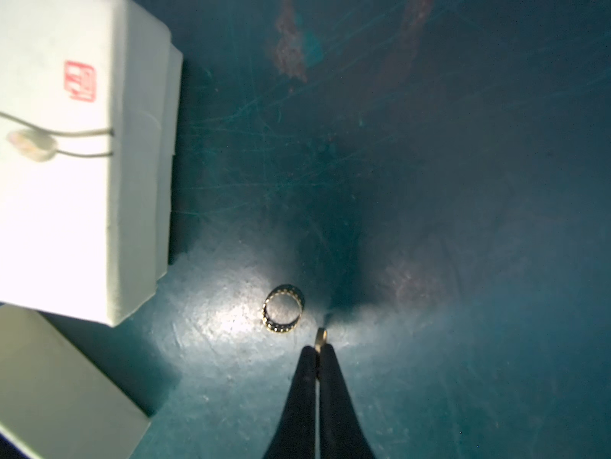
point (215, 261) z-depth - 11cm
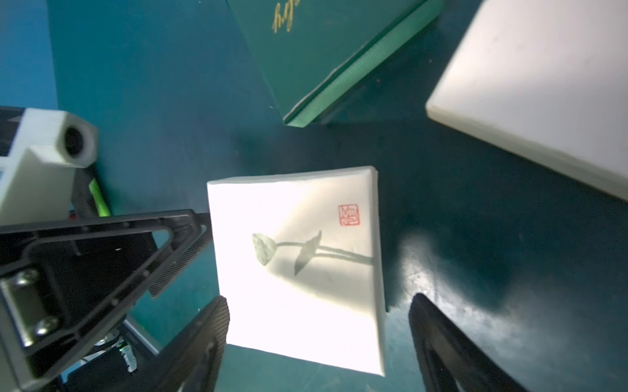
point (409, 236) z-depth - 12cm
